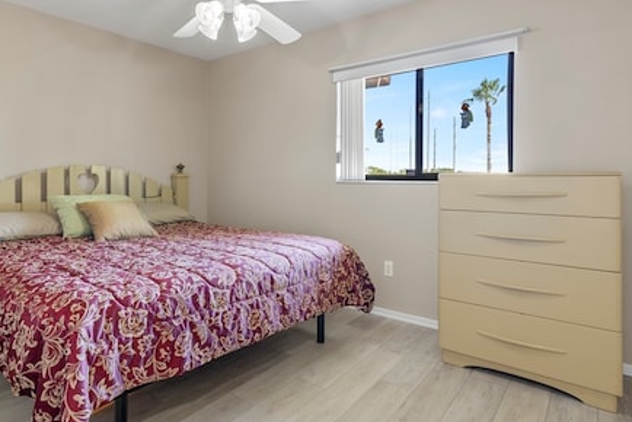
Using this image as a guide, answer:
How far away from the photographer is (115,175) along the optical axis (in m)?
3.35

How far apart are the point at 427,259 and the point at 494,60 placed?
1.45 metres

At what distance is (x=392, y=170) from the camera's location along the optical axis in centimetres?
329

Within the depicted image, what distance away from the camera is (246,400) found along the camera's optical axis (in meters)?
1.95

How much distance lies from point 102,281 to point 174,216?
189cm

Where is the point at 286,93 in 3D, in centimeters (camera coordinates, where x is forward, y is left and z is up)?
(360, 29, 108)

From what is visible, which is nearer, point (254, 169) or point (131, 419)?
point (131, 419)

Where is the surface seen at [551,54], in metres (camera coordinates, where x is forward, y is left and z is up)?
(2.52, -1.37, 0.94)

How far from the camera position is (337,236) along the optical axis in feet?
11.2

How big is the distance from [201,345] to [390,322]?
1.80 m

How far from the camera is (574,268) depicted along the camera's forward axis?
6.91ft

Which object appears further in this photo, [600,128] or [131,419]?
[600,128]

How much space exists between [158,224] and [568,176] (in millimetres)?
2812

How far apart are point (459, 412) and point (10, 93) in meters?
3.44

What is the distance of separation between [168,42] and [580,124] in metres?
3.26

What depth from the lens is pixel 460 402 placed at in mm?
2072

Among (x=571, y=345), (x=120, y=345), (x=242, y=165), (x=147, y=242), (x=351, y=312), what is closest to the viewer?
(x=120, y=345)

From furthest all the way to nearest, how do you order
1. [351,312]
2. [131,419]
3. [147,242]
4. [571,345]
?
1. [351,312]
2. [147,242]
3. [571,345]
4. [131,419]

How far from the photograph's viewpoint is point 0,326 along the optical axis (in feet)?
4.83

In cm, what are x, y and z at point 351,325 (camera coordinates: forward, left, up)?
(304, -23, -82)

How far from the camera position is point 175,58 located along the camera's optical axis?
380 cm

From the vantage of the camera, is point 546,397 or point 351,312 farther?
point 351,312

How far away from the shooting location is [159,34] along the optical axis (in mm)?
3307
